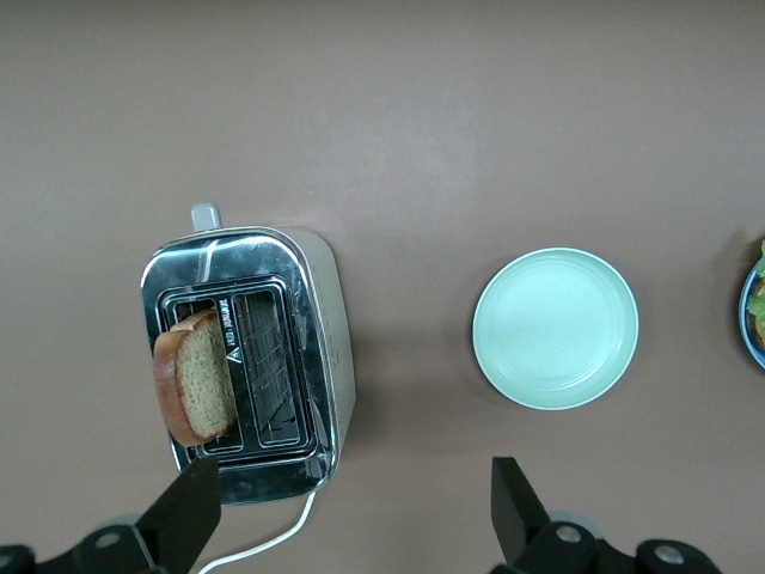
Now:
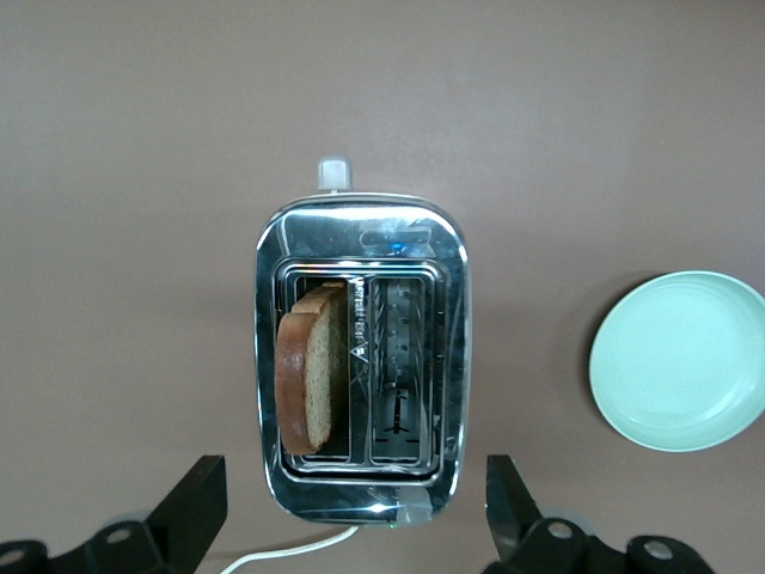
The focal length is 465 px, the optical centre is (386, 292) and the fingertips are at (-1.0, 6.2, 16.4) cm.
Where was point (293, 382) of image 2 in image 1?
[168, 384]
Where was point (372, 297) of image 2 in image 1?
[237, 310]
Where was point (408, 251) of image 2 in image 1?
[255, 270]
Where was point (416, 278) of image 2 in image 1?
[267, 290]
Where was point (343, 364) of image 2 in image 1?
[226, 368]
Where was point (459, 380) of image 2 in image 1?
[318, 367]
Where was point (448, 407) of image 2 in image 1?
[312, 390]
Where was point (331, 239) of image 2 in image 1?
[195, 270]
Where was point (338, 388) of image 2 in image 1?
[228, 389]
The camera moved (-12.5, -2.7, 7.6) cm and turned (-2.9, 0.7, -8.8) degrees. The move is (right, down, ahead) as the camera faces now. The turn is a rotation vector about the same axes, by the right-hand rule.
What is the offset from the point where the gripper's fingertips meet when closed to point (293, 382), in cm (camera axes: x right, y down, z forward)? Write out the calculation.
In image 1: (168, 384)
Lens distortion: small
Without the rotation = (168, 384) rotated by (2.9, -0.7, 8.8) degrees = (153, 326)
Disparity in x = 153 - 293 = -140 px
Pixels from centre = 153 - 386 = -233 px
Depth = (focal length · move right - pixels from centre · move ahead) / disparity = (465 · (-12.5) - (-233) · 7.6) / (-140) = (-5812.5 - (-1770.8)) / (-140) = -4041.7 / (-140) = 28.9 cm
Right of the camera = (x - centre x) · depth / focal length = (293 - 386) · 28.9 / 465 = -5.8 cm
Down from the camera = (y - centre y) · depth / focal length = (382 - 292) · 28.9 / 465 = 5.6 cm
Offset = (right, down, depth) - fingertips = (-5.8, 5.6, 28.9) - (-1.0, 6.2, 16.4) = (-4.8, -0.6, 12.5) cm
If I closed now, would that point be between the fingertips? no
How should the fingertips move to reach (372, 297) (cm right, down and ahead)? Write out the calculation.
In image 1: (237, 310)
Lens distortion: small
Without the rotation = (237, 310) rotated by (2.9, -0.7, 8.8) degrees = (231, 263)
Disparity in x = 231 - 372 = -141 px
Pixels from centre = 231 - 386 = -155 px
Depth = (focal length · move right - pixels from centre · move ahead) / disparity = (465 · (-12.5) - (-155) · 7.6) / (-141) = (-5812.5 - (-1178)) / (-141) = -4634.5 / (-141) = 32.9 cm
Right of the camera = (x - centre x) · depth / focal length = (372 - 386) · 32.9 / 465 = -1.0 cm
Down from the camera = (y - centre y) · depth / focal length = (297 - 292) · 32.9 / 465 = 0.4 cm
Offset = (right, down, depth) - fingertips = (-1.0, 0.4, 32.9) - (-1.0, 6.2, 16.4) = (0.0, -5.8, 16.5) cm
If I closed now, would that point be between the fingertips? no
